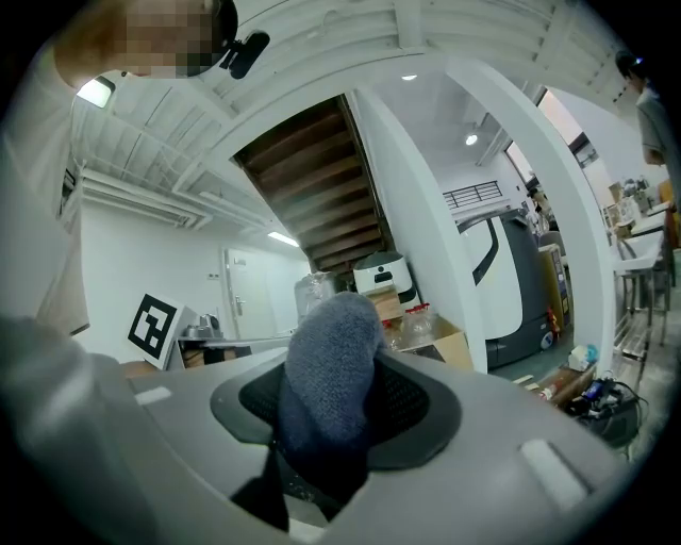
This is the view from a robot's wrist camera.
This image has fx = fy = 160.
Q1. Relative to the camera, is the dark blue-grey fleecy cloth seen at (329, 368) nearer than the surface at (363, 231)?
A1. Yes

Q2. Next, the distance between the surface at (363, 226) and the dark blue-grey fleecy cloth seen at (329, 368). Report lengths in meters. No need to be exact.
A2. 2.26 m

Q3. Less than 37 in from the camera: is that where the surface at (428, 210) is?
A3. Yes

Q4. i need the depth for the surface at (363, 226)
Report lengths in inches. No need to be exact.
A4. 87 in

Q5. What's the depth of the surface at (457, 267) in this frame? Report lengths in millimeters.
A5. 655 mm

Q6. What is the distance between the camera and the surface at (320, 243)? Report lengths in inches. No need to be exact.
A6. 96 in

